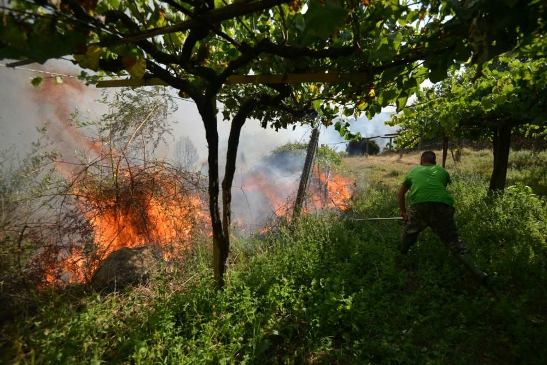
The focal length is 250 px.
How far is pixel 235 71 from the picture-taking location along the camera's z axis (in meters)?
2.82

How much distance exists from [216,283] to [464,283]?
3.29 meters

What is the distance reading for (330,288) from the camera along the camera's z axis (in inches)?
123

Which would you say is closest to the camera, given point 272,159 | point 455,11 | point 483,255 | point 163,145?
point 455,11

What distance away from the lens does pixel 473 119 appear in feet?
24.1

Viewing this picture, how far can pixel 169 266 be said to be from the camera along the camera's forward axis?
3.57 m

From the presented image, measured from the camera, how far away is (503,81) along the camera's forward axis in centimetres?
449

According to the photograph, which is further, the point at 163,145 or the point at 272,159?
the point at 272,159

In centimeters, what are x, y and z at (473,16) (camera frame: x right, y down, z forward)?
(117, -97, 145)

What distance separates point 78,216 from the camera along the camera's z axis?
3826 millimetres

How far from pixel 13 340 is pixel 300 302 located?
2.69 metres

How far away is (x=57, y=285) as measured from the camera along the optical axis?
2947 millimetres

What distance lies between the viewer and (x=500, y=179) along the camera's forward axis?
7.61 m

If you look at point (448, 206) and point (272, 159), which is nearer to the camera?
point (448, 206)

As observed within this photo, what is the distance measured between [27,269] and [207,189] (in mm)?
2528

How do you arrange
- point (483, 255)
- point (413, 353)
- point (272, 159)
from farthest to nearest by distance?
point (272, 159)
point (483, 255)
point (413, 353)

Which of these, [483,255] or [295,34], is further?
[483,255]

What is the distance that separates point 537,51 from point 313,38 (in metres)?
3.22

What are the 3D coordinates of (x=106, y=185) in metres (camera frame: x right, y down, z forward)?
(-2.84, 0.06, 4.21)

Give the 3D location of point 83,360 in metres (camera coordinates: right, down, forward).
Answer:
(-1.55, 1.45, 2.02)

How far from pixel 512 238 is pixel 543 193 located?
584 centimetres

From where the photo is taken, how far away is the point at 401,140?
345 inches

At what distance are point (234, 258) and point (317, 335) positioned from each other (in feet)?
6.01
